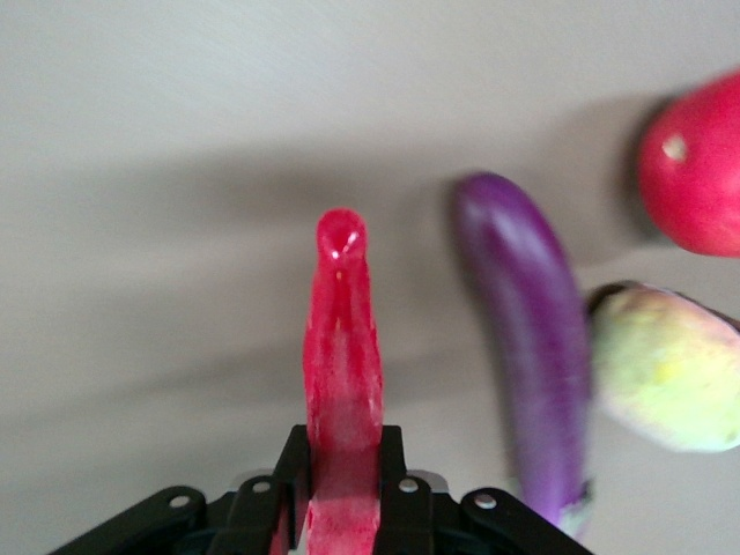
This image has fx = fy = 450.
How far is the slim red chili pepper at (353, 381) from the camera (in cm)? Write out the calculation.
True size ≈ 2.5 cm
Opposite edges: (304, 381), (383, 381)
Size in the image = 383 - 304 = 79 px
Distance = focal length · true size / size in the image = 450 · 2.5 / 79 = 14.2 cm
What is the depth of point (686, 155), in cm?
18.0
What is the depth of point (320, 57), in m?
0.17
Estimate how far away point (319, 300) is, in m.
0.14
